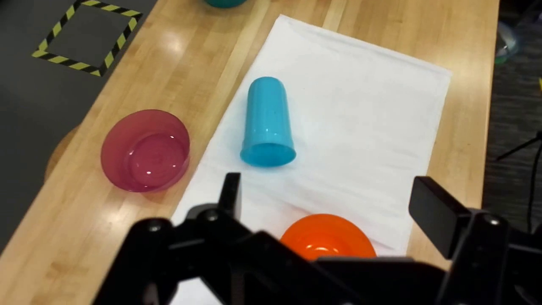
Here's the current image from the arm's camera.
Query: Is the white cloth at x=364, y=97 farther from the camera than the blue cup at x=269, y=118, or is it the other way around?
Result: The farther one is the white cloth.
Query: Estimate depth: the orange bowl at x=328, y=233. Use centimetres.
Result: That's 38.8 centimetres.
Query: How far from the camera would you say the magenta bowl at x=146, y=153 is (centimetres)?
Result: I'd say 48.3 centimetres.
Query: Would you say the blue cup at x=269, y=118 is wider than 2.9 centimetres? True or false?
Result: true
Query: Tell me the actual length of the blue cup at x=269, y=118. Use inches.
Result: I'd put the blue cup at x=269, y=118 at 5.2 inches.
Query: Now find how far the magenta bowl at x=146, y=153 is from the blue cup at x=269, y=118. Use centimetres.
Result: About 20.7 centimetres apart.
